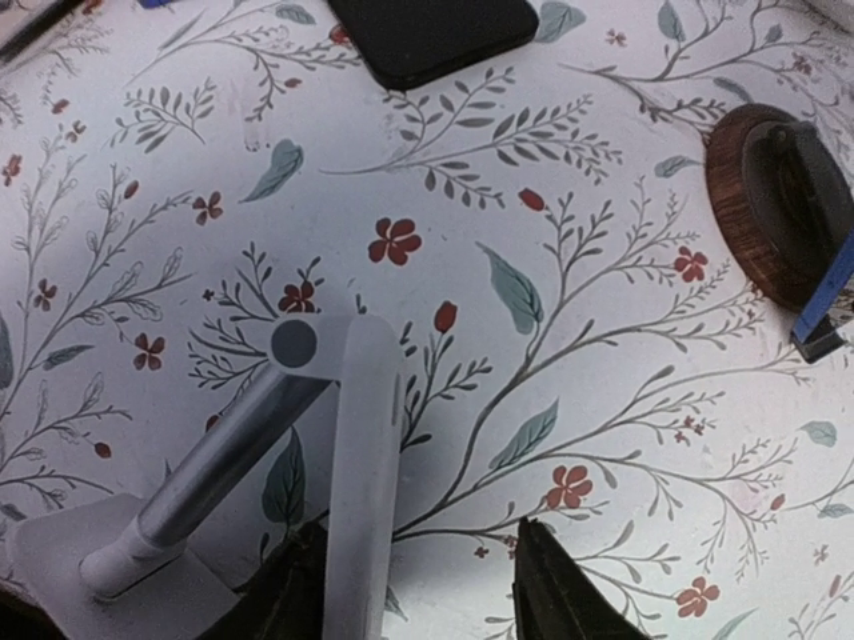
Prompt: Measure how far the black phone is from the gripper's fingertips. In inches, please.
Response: about 6.4 inches

